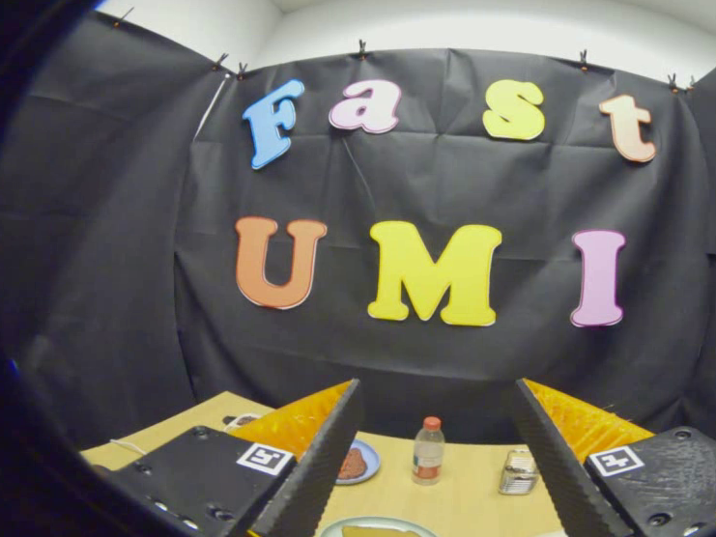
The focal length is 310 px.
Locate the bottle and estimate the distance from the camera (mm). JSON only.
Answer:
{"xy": [427, 451], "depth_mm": 493}

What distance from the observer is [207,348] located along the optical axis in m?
1.026

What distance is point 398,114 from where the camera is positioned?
866mm

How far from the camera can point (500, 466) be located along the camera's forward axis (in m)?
0.550

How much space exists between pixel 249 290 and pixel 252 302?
0.154 feet

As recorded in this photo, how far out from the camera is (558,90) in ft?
2.236

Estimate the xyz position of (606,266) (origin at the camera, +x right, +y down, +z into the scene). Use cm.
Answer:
(66.9, 0.3, 65.4)

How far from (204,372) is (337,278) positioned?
706 mm

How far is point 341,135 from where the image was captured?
925 mm

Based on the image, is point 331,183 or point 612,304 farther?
point 331,183

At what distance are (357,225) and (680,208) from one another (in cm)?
102.7

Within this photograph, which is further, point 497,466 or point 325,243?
point 325,243

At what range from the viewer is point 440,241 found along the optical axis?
2.719 feet

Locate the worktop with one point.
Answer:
[475, 504]

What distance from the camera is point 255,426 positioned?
10.3 cm

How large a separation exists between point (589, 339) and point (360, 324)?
669mm

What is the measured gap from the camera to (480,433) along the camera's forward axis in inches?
30.54

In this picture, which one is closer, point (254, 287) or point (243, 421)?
point (243, 421)

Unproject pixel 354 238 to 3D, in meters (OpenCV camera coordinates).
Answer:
(-0.013, -0.101, 0.915)
